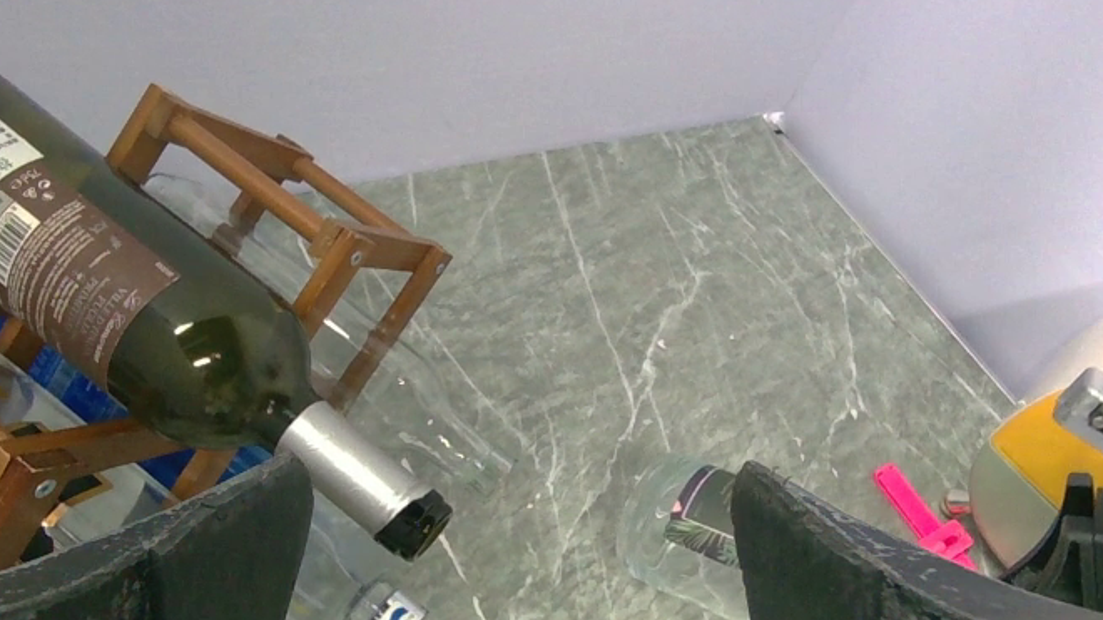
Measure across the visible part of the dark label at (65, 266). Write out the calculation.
True size ≈ 5.0 cm
Edge pixels: (23, 318), (107, 217)
Size in pixels = √((107 − 23)² + (318 − 217)²) = 131 px
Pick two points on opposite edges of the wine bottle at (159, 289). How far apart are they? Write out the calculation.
True size ≈ 6.6 cm
Edge pixels: (90, 376), (201, 238)
Size in pixels = √((201 − 90)² + (376 − 238)²) = 177 px
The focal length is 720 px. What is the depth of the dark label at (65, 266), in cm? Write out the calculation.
Distance from the camera = focal length × true size ÷ size in pixels = 720 × 5.0 ÷ 131 = 27.5 cm
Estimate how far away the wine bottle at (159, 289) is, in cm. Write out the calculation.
Distance from the camera = focal length × true size ÷ size in pixels = 720 × 6.6 ÷ 177 = 26.8 cm
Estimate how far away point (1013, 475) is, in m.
0.558
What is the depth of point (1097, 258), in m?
0.685
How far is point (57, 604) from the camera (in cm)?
7.1
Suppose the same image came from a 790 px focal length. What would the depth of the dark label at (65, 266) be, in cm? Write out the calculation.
Distance from the camera = focal length × true size ÷ size in pixels = 790 × 5.0 ÷ 131 = 30.2 cm
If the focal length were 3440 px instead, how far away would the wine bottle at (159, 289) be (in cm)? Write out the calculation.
Distance from the camera = focal length × true size ÷ size in pixels = 3440 × 6.6 ÷ 177 = 128.3 cm
